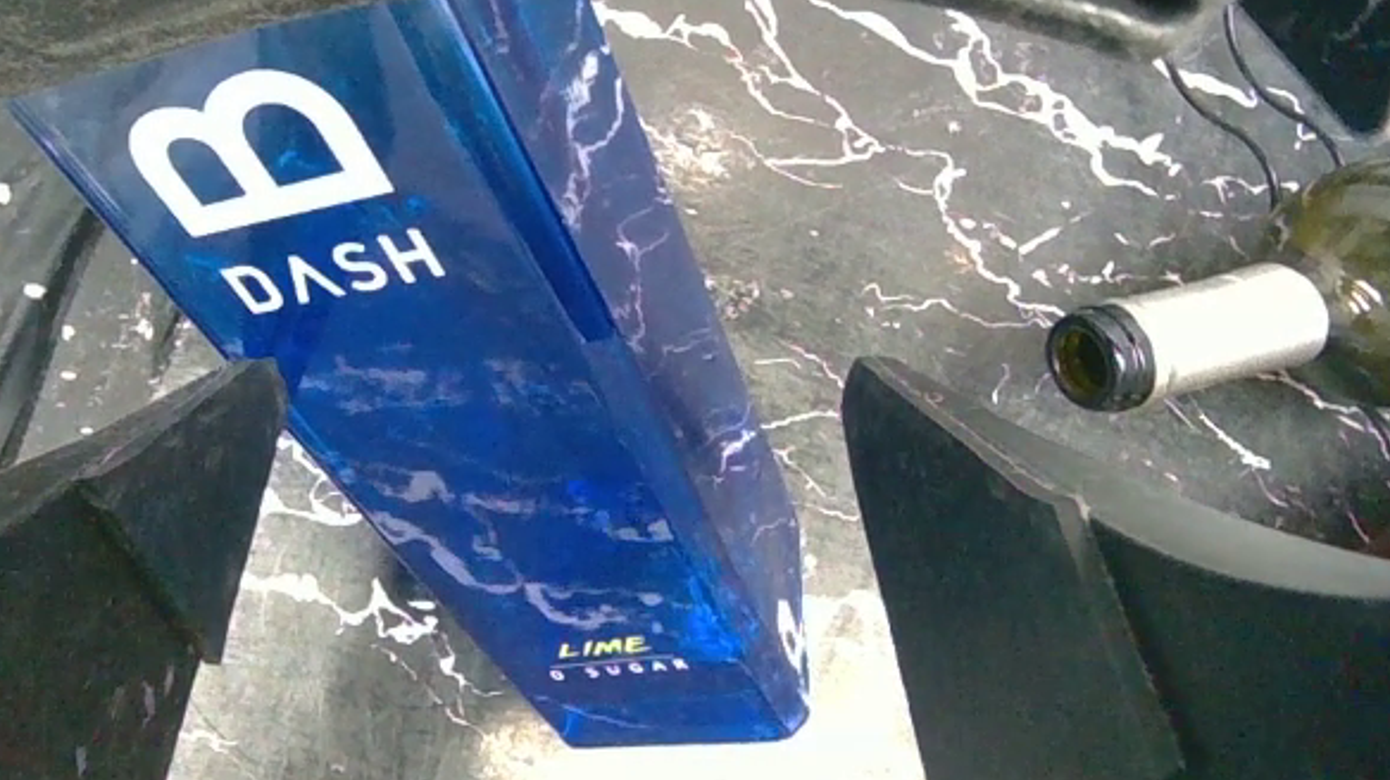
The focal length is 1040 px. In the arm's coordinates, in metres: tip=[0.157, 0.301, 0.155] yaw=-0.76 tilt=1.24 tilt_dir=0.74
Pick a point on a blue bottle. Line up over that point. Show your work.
Blue bottle: at (370, 174)
Where the gripper would land: (557, 375)
Error right in the picture ~ -0.029 m
Error up in the picture ~ 0.015 m
Picture right, in the arm's axes = (cos(yaw), sin(yaw)) = (cos(-0.76), sin(-0.76)) = (0.725, -0.689)
Picture up, in the arm's axes = (-sin(yaw), cos(yaw)) = (0.689, 0.725)
Move = error right * picture right + error up * picture up = -0.029 * (0.725, -0.689) + 0.015 * (0.689, 0.725) = (-0.011, 0.031) m
Target = tip + move = (0.157, 0.301) + (-0.011, 0.031) = (0.146, 0.332) m
Distance to move = sqrt((-0.011)**2 + 0.031**2) = 0.033 m
Lined up before moving (within 0.02 m)? 0.033 >= 0.02, so no
